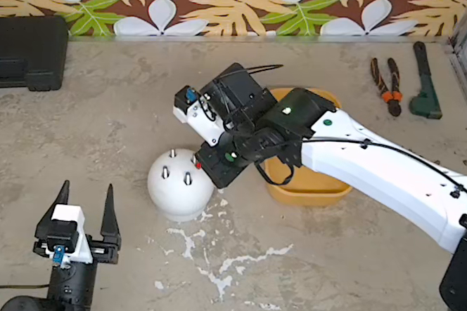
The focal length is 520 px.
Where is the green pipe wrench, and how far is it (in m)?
(426, 103), 1.102 m
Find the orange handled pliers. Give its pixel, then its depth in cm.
(393, 97), 110.8 cm
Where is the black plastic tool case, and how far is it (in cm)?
(15, 53), 120.6 cm
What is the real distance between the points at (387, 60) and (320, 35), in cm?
17.1
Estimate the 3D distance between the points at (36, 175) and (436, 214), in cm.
74.4
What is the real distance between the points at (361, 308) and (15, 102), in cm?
78.3
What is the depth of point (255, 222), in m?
0.942
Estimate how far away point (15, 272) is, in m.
0.885
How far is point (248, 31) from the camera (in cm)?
125.6
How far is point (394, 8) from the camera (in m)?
1.189
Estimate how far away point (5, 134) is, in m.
1.071
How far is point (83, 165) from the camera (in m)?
1.016
